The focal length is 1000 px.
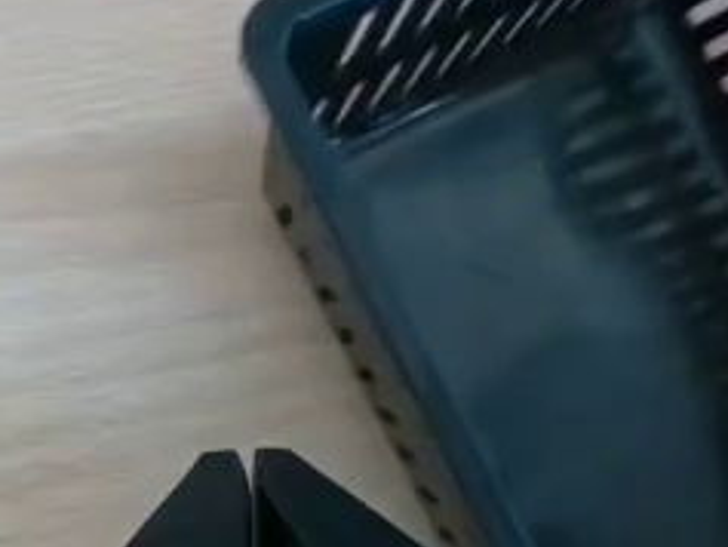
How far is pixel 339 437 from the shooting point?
0.171 meters

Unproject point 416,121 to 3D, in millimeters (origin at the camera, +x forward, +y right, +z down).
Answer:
(187, 8, -27)

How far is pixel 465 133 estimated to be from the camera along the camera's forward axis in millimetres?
191

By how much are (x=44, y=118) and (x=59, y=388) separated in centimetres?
4.5

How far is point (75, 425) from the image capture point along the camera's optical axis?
6.07 inches

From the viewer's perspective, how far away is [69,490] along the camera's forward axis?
152 mm

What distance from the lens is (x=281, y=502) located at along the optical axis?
88mm

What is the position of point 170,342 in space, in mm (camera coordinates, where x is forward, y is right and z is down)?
(162, -32, 11)

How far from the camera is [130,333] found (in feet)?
0.524

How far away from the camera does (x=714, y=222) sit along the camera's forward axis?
0.209 metres

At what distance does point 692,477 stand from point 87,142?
12.7 cm

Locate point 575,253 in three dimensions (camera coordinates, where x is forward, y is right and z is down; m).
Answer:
(0.197, 0.038, -0.003)

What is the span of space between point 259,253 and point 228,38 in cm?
3.8

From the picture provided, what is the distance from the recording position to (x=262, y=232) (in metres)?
0.171

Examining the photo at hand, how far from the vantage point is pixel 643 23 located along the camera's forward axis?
20.7 cm

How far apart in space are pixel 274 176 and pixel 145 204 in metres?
0.022

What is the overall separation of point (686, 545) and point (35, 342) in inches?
4.91

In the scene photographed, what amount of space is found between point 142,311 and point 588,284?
0.279 ft
